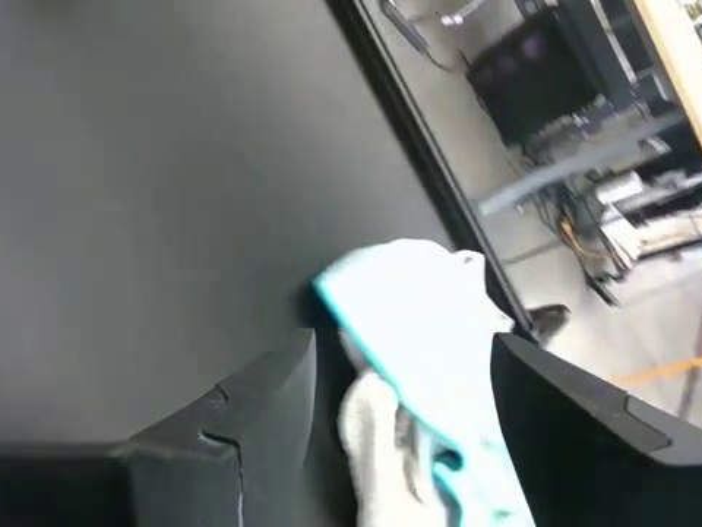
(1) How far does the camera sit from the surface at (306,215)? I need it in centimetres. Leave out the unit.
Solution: 37.3
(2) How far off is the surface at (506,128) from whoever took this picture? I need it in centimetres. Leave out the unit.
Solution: 243.5
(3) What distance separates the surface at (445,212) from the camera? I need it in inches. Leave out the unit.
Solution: 19.1
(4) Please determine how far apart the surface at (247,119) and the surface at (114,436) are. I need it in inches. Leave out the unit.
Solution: 9.3
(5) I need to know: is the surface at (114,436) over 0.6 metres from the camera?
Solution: No.
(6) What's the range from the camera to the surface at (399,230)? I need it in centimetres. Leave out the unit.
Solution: 43.8
